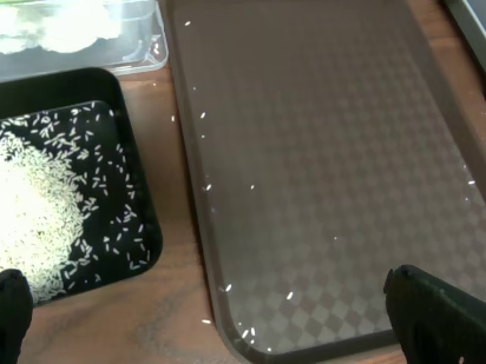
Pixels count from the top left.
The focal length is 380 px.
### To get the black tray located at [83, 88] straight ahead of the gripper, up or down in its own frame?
Down

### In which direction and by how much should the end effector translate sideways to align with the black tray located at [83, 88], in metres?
0.115 metres to the left

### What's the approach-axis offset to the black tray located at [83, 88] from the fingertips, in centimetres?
Approx. 27.6 centimetres

